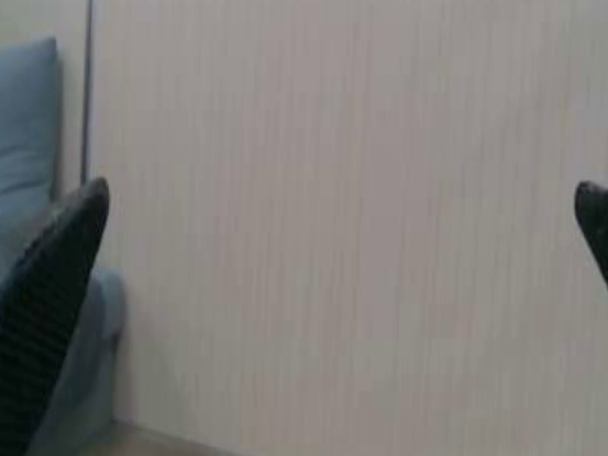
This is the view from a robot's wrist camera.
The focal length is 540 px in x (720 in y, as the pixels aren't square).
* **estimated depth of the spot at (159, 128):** 118.0 cm
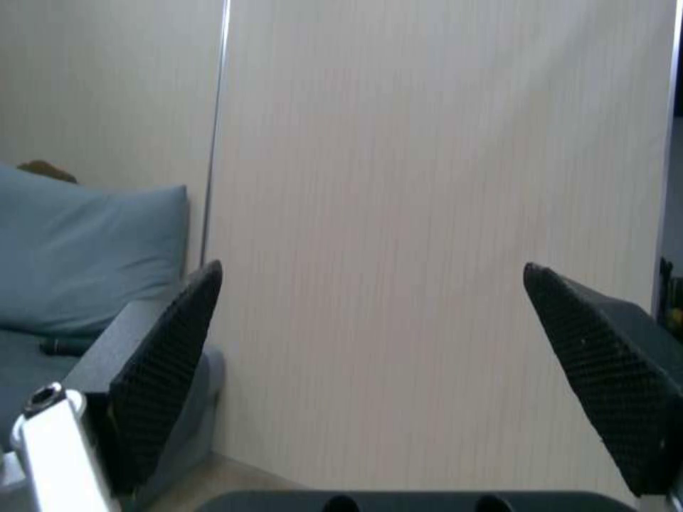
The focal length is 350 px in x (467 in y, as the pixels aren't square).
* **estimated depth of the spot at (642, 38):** 81.8 cm
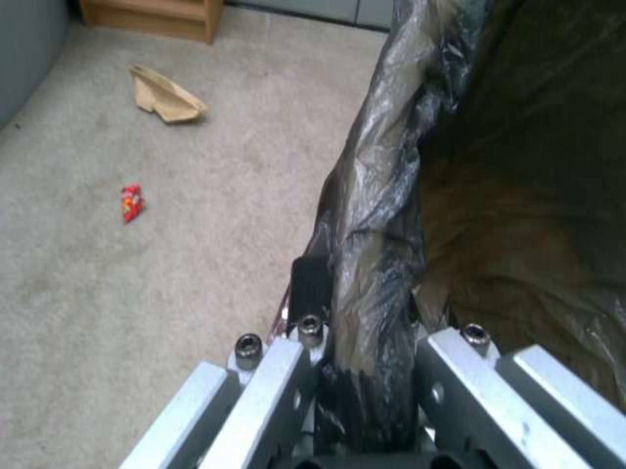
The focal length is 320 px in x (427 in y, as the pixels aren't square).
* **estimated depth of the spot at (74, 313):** 48.0 cm
